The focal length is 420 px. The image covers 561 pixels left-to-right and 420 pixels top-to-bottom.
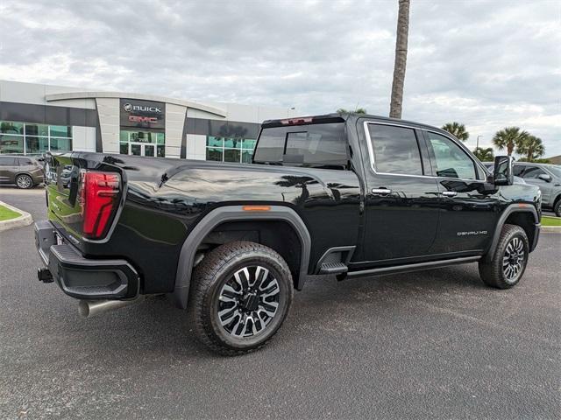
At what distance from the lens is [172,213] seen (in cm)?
279

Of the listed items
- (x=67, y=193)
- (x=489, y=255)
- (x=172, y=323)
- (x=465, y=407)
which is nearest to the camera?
(x=465, y=407)

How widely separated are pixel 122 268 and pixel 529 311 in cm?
407

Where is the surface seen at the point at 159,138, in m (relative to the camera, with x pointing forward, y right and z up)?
(31.50, -9.16, 5.39)

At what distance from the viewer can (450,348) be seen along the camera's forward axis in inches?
134

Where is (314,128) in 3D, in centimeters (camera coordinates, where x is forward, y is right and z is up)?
(421, 34, 83)

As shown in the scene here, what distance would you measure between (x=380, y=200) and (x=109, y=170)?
2323mm

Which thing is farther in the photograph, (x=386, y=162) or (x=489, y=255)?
(x=489, y=255)

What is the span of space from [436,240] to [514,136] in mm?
41973

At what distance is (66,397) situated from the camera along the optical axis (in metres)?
2.54

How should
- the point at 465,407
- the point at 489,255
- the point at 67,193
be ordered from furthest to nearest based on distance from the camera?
the point at 489,255 → the point at 67,193 → the point at 465,407

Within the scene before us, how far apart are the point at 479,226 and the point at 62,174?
13.8 feet

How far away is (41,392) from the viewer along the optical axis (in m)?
2.58

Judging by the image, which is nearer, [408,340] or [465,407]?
[465,407]

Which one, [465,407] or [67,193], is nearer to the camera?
[465,407]

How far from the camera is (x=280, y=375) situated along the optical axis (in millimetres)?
2891

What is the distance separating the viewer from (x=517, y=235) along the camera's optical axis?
16.8 ft

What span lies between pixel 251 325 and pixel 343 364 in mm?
740

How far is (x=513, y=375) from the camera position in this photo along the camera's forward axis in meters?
3.00

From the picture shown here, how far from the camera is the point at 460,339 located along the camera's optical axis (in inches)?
141

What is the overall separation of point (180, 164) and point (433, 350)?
2453 millimetres

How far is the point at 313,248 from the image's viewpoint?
3514mm

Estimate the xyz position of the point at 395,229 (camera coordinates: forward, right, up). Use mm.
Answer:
(3963, 1094, -187)
